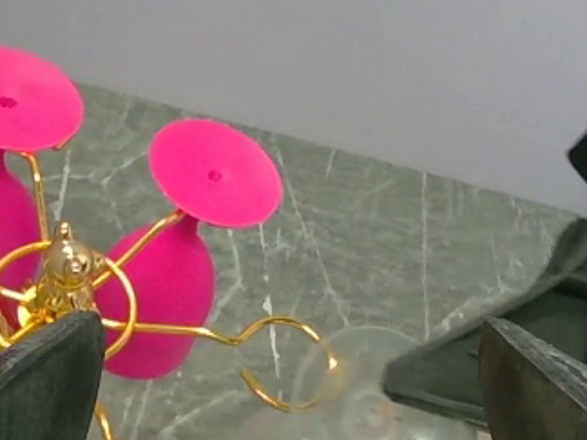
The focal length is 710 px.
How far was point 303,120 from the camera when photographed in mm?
940

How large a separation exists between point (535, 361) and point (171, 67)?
2.590 ft

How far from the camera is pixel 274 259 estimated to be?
79.6 centimetres

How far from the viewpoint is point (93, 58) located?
83.5 centimetres

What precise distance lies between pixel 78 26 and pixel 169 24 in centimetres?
10.1

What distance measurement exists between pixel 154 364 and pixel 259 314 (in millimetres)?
296

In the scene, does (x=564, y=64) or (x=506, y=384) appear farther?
(x=564, y=64)

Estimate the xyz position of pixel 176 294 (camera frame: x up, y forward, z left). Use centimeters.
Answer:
(-4.4, 42.0, 6.9)

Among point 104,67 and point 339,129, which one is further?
point 339,129

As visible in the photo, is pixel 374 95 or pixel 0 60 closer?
pixel 0 60

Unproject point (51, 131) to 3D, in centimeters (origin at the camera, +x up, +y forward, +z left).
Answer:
(4.4, 35.7, 12.1)

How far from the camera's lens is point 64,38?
2.657ft

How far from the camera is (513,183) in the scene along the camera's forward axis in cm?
107.8

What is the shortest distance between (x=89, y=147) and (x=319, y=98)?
29.6cm

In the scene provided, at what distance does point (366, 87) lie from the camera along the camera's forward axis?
906 mm

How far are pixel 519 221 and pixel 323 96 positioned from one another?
36.8cm

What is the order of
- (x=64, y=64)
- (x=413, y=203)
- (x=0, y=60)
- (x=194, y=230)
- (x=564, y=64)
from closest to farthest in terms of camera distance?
(x=0, y=60) → (x=194, y=230) → (x=64, y=64) → (x=564, y=64) → (x=413, y=203)

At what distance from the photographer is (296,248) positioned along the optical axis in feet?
2.695

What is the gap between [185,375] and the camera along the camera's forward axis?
2.140 feet

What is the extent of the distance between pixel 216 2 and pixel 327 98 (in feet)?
0.643

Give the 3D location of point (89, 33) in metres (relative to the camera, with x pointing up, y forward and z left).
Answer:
(0.211, 0.809, 0.231)

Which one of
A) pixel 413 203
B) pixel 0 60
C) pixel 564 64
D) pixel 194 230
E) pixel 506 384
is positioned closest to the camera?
pixel 506 384

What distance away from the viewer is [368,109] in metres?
0.934
